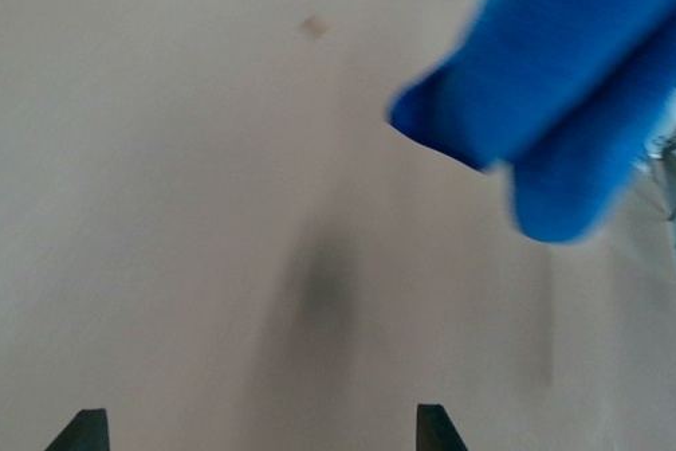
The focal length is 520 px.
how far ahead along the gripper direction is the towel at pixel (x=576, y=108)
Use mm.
119 millimeters ahead.

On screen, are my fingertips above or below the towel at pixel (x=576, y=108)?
In the photo, the fingertips are below the towel at pixel (x=576, y=108).

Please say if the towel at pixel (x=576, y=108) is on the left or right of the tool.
Right, no doubt.

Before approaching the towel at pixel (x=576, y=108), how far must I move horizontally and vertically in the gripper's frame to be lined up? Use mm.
It's 157 millimeters right and 112 millimeters up.

